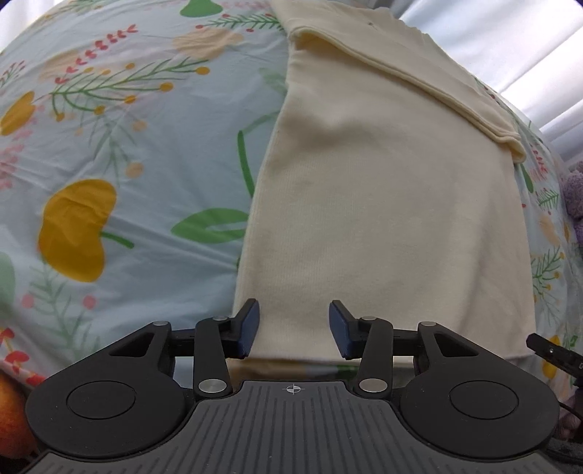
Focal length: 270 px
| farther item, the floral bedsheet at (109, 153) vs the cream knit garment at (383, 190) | cream knit garment |
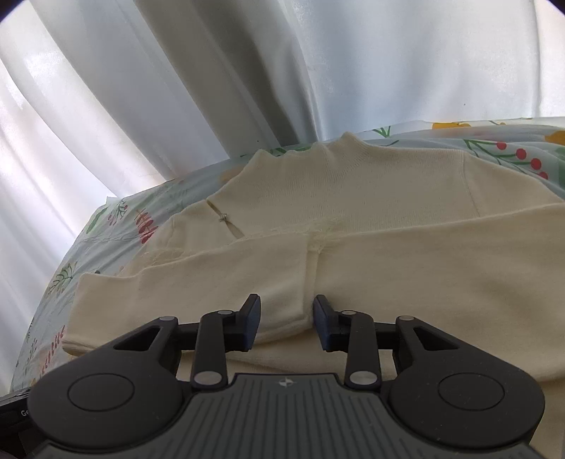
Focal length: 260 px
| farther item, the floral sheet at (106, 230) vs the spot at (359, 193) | floral sheet at (106, 230) |
